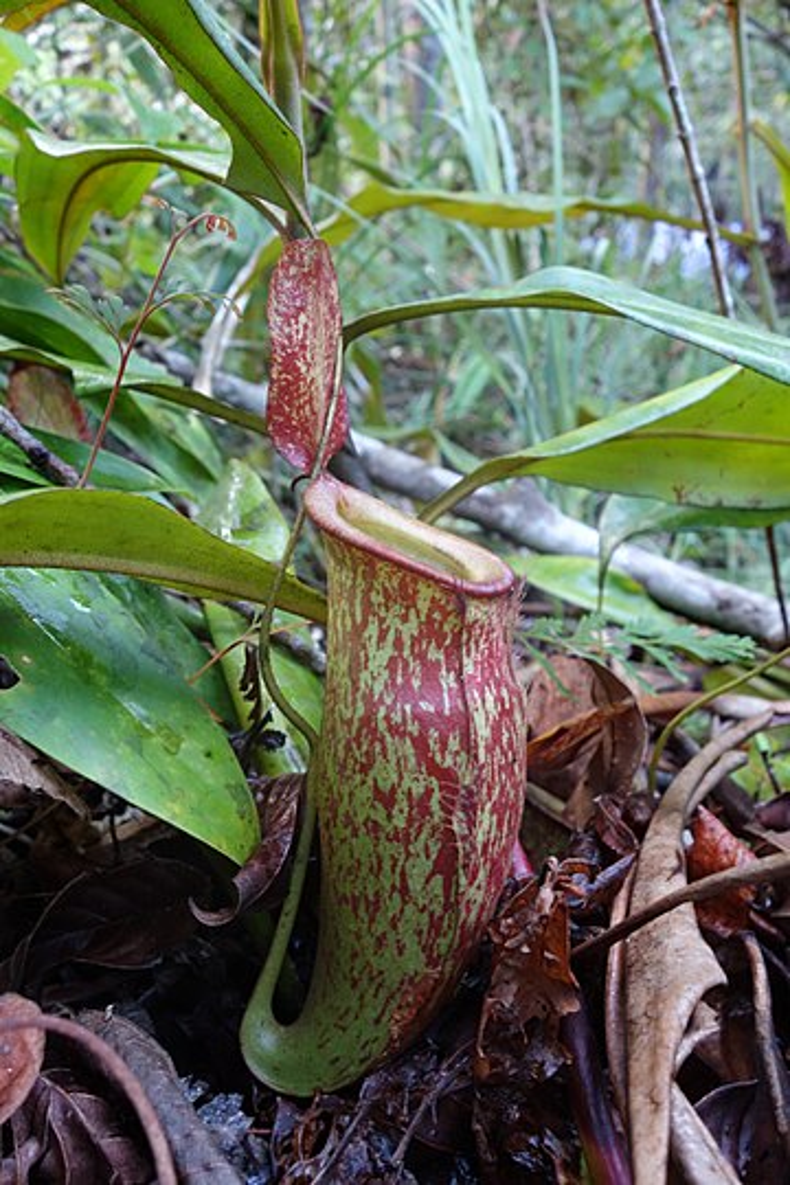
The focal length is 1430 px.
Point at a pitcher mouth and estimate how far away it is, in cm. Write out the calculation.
Location: (404, 540)
Opposite edges: (306, 494), (512, 587)
Apparent span = √((512 - 306)² + (587 - 494)²) = 226 px
True span ≈ 5.7 cm
Depth = focal length × true span / apparent span = 1430 × 5.7 / 226 = 36.1 cm
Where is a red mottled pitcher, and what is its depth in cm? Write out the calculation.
Location: (400, 784)
Opposite edges: (360, 1074), (431, 529)
Apparent span = √((431 - 360)² + (1074 - 529)²) = 550 px
True span ≈ 13.3 cm
Depth = focal length × true span / apparent span = 1430 × 13.3 / 550 = 34.6 cm
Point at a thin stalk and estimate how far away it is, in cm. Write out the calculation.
Location: (139, 330)
Opposite edges: (77, 486), (200, 213)
Apparent span = √((200 - 77)² + (486 - 213)²) = 299 px
True span ≈ 8.0 cm
Depth = focal length × true span / apparent span = 1430 × 8.0 / 299 = 38.3 cm
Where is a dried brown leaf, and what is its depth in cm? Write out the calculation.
Location: (527, 988)
Opposite edges: (514, 1076), (554, 867)
Apparent span = √((554 - 514)² + (1076 - 867)²) = 213 px
True span ≈ 5.1 cm
Depth = focal length × true span / apparent span = 1430 × 5.1 / 213 = 34.2 cm
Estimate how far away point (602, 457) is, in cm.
48.6
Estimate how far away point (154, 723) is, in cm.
37.0
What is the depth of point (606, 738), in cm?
43.7
